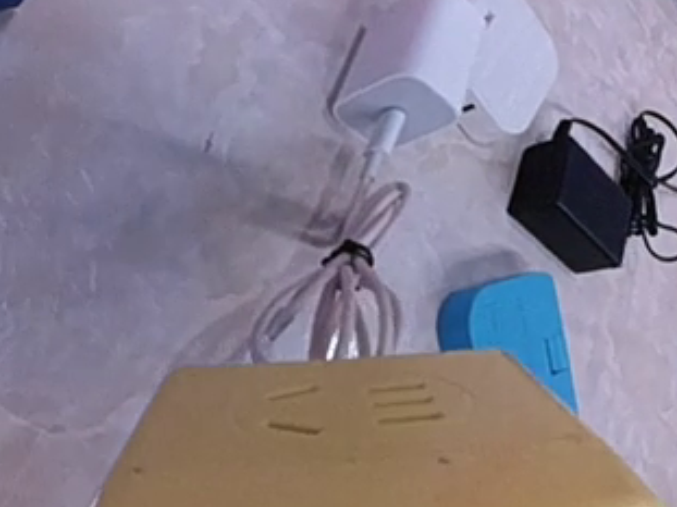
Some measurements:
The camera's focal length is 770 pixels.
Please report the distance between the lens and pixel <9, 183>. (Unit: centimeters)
Close to 18.5 centimeters.
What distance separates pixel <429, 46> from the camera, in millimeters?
Maybe 227 millimeters.
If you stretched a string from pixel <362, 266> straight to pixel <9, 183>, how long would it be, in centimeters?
Approximately 9.4 centimeters.
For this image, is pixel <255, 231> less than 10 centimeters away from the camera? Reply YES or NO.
NO
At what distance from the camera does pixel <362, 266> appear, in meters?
Pixel <362, 266> sits about 0.199 meters away.
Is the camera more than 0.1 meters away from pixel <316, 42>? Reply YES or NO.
YES
